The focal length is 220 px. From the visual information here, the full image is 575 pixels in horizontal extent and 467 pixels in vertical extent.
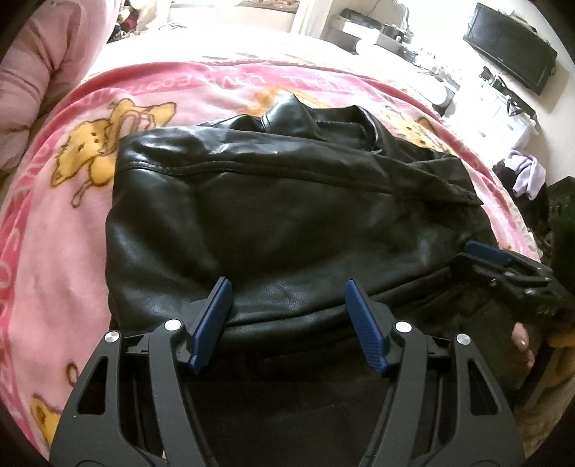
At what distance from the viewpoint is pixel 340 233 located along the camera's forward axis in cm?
15.2

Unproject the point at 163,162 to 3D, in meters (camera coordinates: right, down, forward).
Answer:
(-0.090, -0.049, 0.139)

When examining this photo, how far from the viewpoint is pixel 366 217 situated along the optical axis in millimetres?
169

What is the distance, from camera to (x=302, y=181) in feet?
0.529

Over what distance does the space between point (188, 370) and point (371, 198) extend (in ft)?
0.589

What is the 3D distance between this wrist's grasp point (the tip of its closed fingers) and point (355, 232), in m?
0.066

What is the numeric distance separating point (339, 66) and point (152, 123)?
2.202 feet

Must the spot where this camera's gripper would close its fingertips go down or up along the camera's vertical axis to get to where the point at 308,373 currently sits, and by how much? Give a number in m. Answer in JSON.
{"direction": "down", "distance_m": 0.052}

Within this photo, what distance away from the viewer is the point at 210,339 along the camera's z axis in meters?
0.076

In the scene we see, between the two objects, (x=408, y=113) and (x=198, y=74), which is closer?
(x=198, y=74)

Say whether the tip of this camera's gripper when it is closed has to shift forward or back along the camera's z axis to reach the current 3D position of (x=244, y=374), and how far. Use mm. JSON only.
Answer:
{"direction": "back", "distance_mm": 30}

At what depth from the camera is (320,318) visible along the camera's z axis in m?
0.109

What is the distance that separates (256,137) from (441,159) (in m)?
0.285

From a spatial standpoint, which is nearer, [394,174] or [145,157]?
[145,157]

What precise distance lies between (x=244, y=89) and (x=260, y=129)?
0.554 feet

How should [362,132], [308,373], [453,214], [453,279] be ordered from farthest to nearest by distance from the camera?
[362,132] > [453,214] > [453,279] > [308,373]

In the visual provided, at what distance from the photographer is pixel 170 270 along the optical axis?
0.361 feet

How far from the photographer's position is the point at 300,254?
0.434 ft

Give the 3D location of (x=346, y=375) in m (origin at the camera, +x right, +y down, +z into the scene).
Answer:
(0.038, 0.094, 0.116)

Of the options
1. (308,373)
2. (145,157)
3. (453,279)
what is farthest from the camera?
(453,279)

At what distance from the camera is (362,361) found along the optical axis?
12.3 centimetres

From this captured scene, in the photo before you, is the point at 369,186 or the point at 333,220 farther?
the point at 369,186

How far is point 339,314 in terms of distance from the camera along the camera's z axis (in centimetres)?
11.3

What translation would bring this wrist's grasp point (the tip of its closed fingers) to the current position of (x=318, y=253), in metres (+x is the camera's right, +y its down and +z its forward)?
(0.020, -0.020, 0.007)

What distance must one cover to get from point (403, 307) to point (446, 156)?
0.973ft

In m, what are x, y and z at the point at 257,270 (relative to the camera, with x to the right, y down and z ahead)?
(-0.017, 0.023, 0.121)

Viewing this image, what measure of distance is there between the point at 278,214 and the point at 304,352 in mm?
86
